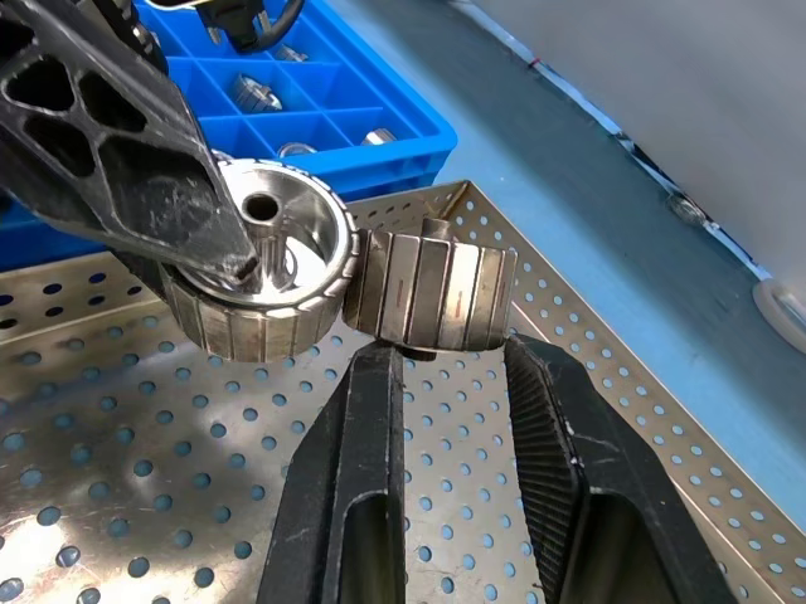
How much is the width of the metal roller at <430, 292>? 32 mm
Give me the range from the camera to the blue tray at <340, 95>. 360 mm
